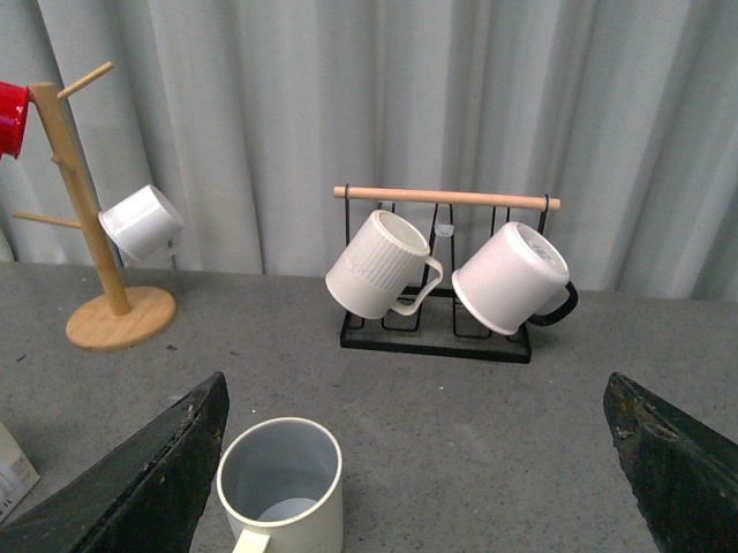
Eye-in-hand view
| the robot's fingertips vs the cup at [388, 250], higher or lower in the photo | Lower. |
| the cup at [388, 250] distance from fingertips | 36.8 centimetres. |
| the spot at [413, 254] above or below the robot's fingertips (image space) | Above. |
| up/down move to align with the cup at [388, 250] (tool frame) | Down by 13.5 centimetres. |
